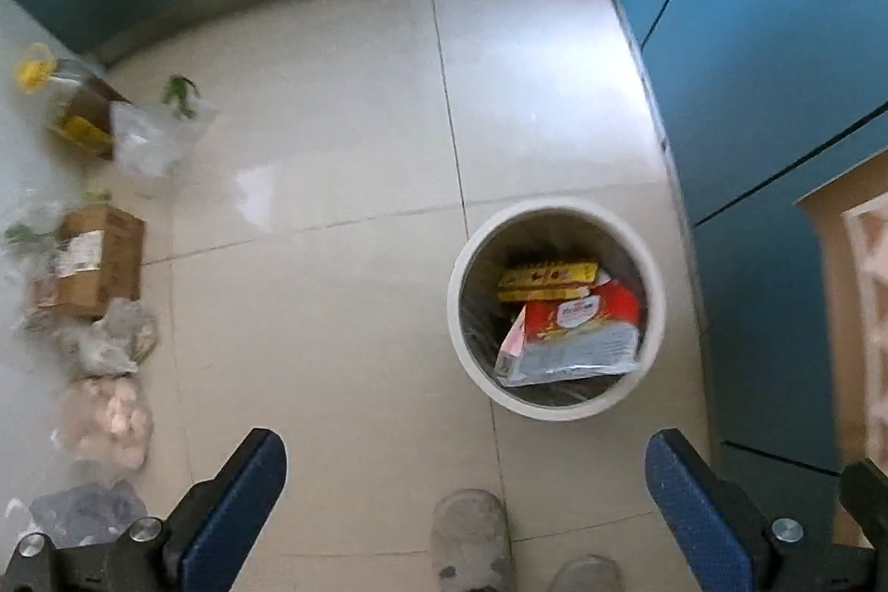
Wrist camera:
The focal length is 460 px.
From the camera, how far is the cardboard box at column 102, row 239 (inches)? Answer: 24.9
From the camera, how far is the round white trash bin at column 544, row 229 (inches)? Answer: 22.6
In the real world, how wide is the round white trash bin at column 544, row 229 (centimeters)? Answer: 25.2
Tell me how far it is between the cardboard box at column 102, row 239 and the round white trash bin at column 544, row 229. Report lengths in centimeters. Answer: 74.6
